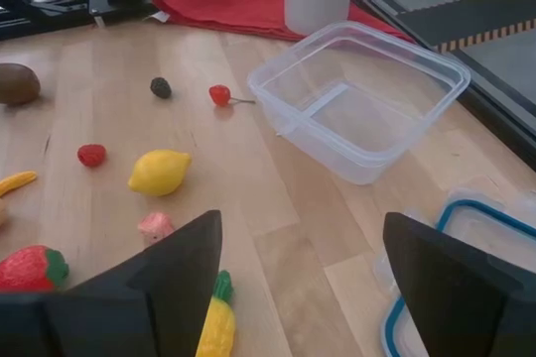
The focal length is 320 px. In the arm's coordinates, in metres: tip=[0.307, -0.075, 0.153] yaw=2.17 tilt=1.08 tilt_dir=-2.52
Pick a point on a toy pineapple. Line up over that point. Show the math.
Toy pineapple: at (218, 330)
Spot straight below the gripper: (303, 350)
Offset right in the picture ≈ -0.055 m
Offset up in the picture ≈ 0.004 m
Picture right, in the arm's axes = (cos(yaw), sin(yaw)) = (cos(2.17), sin(2.17)) = (-0.564, 0.826)
Picture up, in the arm's axes = (-sin(yaw), cos(yaw)) = (-0.826, -0.564)
Move = offset right × picture right + offset up × picture up = -0.055 × (-0.564, 0.826) + 0.004 × (-0.826, -0.564) = (0.028, -0.048) m
Goal = tip + move = (0.307, -0.075) + (0.028, -0.048) = (0.335, -0.123) m
Distance to move = √(0.028² + (-0.048)²) = 0.056 m
Lined up before moving (within 0.02 m)? 0.056 ≥ 0.02, so no
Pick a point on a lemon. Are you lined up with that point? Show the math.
Lemon: at (161, 167)
Spot straight below the gripper: (303, 350)
Offset right in the picture ≈ -0.124 m
Offset up in the picture ≈ 0.145 m
Picture right, in the arm's axes = (cos(yaw), sin(yaw)) = (cos(2.17), sin(2.17)) = (-0.564, 0.826)
Picture up, in the arm's axes = (-sin(yaw), cos(yaw)) = (-0.826, -0.564)
Move = offset right × picture right + offset up × picture up = -0.124 × (-0.564, 0.826) + 0.145 × (-0.826, -0.564) = (-0.050, -0.184) m
Goal = tip + move = (0.307, -0.075) + (-0.050, -0.184) = (0.257, -0.259) m
Distance to move = √((-0.050)² + (-0.184)²) = 0.191 m
Lined up (within 0.02 m)? 0.191 ≥ 0.02, so no
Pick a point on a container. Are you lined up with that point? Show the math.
Container: at (354, 90)
Spot straight below the gripper: (303, 350)
Offset right in the picture ≈ 0.081 m
Offset up in the picture ≈ 0.294 m
Picture right, in the arm's axes = (cos(yaw), sin(yaw)) = (cos(2.17), sin(2.17)) = (-0.564, 0.826)
Picture up, in the arm's axes = (-sin(yaw), cos(yaw)) = (-0.826, -0.564)
Move = offset right × picture right + offset up × picture up = 0.081 × (-0.564, 0.826) + 0.294 × (-0.826, -0.564) = (-0.289, -0.099) m
Goal = tip + move = (0.307, -0.075) + (-0.289, -0.099) = (0.018, -0.174) m
Distance to move = √((-0.289)² + (-0.099)²) = 0.305 m
Lined up (within 0.02 m)? 0.305 ≥ 0.02, so no
